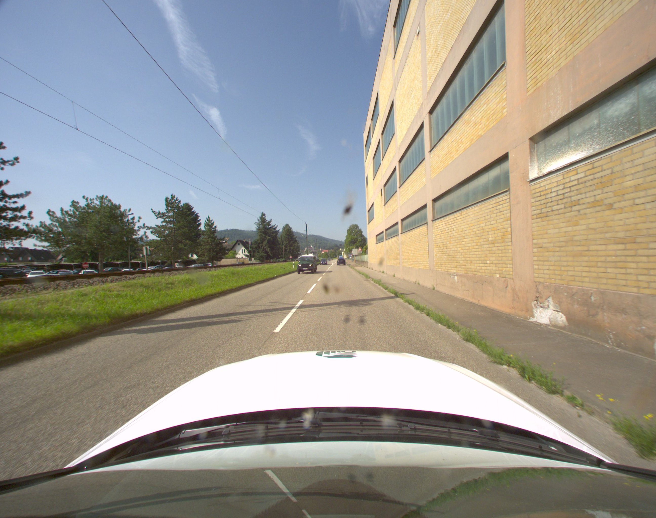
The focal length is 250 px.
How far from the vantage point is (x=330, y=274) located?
77.6 feet

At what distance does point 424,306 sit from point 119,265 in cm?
9969

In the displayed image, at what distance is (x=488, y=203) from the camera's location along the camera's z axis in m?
6.47

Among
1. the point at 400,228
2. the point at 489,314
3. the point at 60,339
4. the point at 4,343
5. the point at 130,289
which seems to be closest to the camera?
the point at 4,343

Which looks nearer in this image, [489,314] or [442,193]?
[489,314]

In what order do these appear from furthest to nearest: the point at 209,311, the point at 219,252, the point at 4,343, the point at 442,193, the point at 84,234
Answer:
1. the point at 219,252
2. the point at 84,234
3. the point at 442,193
4. the point at 209,311
5. the point at 4,343

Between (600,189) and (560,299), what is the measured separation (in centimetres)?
195

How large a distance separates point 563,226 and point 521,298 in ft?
5.84

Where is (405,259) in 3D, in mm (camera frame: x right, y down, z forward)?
(4421, 110, 14966)

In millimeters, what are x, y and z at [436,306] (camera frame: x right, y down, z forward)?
(3005, 1389, 7059)

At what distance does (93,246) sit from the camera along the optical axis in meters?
27.6

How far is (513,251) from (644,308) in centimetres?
251

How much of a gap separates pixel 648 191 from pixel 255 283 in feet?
50.3

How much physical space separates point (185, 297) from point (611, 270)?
10550 mm

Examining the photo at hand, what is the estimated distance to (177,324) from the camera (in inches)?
235

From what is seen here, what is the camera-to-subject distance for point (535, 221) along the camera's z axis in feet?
16.3

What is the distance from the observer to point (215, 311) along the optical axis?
290 inches

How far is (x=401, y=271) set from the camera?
15.9m

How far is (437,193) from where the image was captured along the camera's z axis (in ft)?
32.2

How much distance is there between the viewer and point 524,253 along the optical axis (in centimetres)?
532

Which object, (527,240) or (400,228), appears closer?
(527,240)

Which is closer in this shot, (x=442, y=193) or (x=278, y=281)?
(x=442, y=193)

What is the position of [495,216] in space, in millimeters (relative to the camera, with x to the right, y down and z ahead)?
(4134, -1024, 6220)
